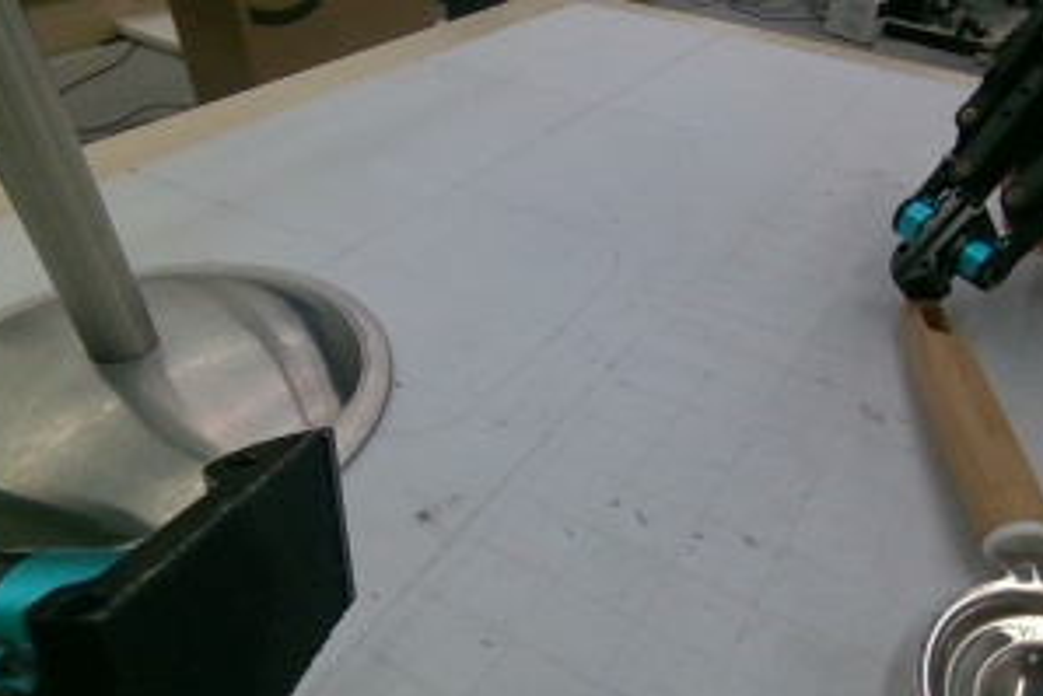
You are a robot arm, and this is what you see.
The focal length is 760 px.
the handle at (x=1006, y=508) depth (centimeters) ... 19.7
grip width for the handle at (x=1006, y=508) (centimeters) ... 2.0
